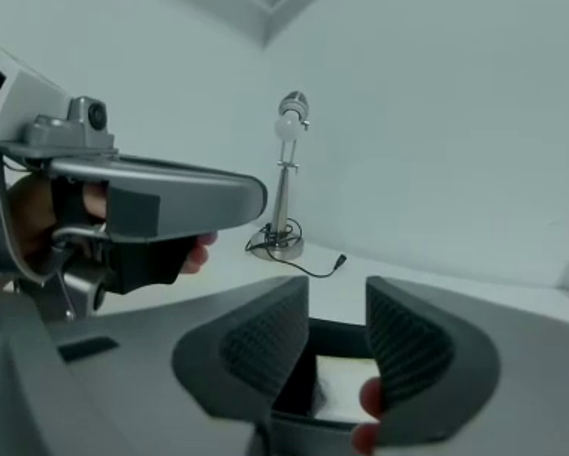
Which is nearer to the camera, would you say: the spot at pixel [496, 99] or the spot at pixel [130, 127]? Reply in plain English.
That's the spot at pixel [496, 99].
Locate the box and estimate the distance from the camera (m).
[338, 338], 0.256 meters
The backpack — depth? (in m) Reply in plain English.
I can't spot any backpack.
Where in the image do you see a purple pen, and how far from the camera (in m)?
I can't spot any purple pen.
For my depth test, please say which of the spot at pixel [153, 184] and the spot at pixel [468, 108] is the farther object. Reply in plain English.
The spot at pixel [468, 108] is the more distant one.
